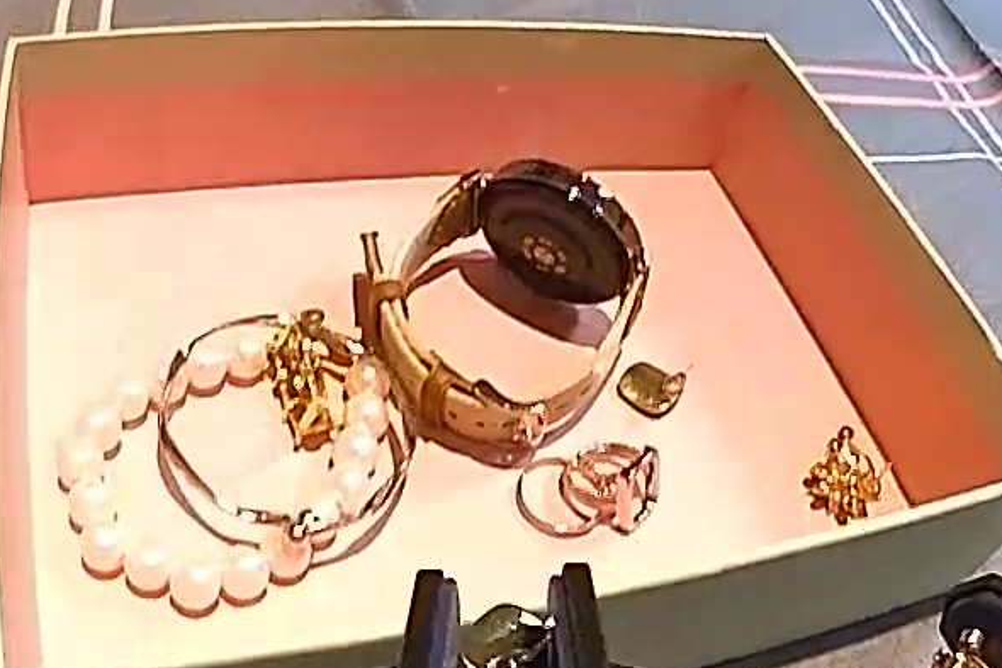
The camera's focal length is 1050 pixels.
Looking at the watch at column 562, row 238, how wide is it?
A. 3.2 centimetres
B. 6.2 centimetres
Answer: B. 6.2 centimetres
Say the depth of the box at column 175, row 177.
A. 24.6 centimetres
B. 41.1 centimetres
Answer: A. 24.6 centimetres
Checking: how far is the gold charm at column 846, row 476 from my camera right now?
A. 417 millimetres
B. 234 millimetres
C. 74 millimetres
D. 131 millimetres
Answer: B. 234 millimetres
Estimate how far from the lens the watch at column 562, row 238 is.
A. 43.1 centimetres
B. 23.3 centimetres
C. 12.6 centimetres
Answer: B. 23.3 centimetres
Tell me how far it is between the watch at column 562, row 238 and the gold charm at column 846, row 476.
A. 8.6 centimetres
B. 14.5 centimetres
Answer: A. 8.6 centimetres
